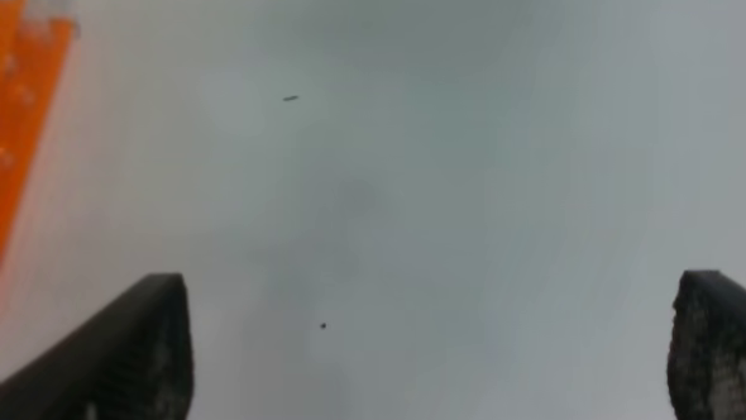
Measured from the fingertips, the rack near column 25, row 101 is 0.32m away.
